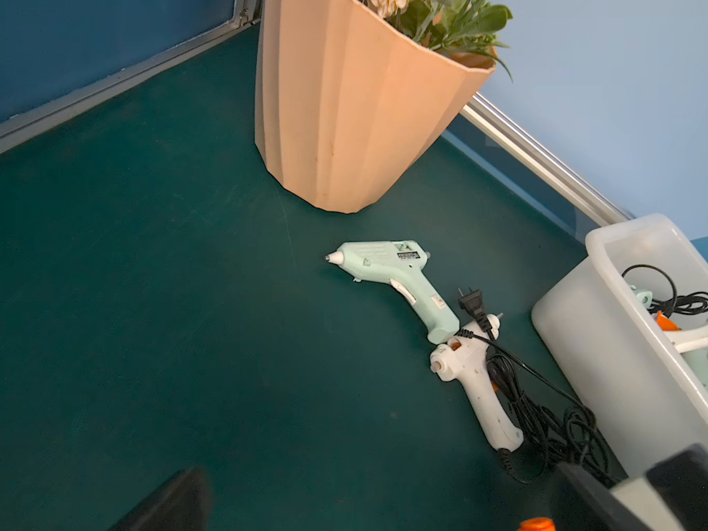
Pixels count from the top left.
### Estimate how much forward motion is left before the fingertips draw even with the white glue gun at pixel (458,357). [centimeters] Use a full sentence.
The remaining forward travel before the fingers are even with the white glue gun at pixel (458,357) is 18.9 centimeters.

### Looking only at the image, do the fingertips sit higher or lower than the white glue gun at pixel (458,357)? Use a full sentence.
In the image, the fingertips appear lower than the white glue gun at pixel (458,357).

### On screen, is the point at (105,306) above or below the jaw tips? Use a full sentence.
The point at (105,306) appears above the jaw tips in the image.

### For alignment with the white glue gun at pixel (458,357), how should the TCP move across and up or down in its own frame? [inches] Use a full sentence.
To line the gripper up with the white glue gun at pixel (458,357) in its own frame, it should move 2.7 inches to the right and 4.7 inches down.

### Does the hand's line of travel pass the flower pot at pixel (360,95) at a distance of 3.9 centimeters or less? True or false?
False

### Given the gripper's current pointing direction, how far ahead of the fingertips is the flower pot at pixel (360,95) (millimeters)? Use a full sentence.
The flower pot at pixel (360,95) lies ahead of the gripper tips, along the gripper axis, by 208 millimeters.

